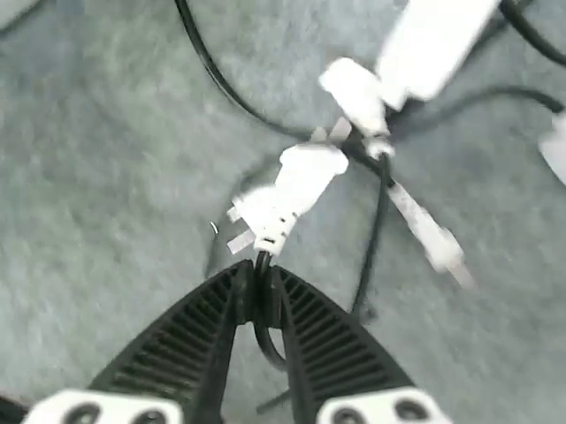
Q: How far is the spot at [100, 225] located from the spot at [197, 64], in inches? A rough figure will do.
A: 3 inches
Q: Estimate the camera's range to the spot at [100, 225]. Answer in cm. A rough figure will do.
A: 17 centimeters
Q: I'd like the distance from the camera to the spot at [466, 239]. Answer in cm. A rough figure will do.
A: 19 centimeters
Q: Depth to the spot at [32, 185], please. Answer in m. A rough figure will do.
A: 0.17 meters
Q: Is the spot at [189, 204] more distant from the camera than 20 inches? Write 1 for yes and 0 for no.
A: 0
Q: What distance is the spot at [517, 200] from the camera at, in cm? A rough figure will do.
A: 19 centimeters
